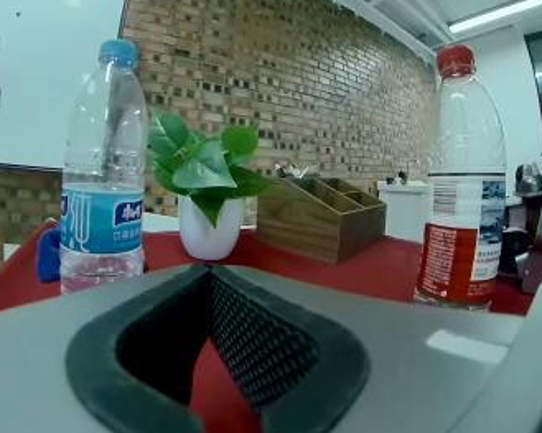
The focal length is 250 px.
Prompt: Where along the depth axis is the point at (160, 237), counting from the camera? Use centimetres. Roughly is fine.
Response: 38 cm

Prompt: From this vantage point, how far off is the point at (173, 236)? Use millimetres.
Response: 403 mm

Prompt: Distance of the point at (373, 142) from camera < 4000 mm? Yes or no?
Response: yes

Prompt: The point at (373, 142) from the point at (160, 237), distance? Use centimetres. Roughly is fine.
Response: 239 cm

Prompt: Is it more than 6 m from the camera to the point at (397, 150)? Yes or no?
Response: no

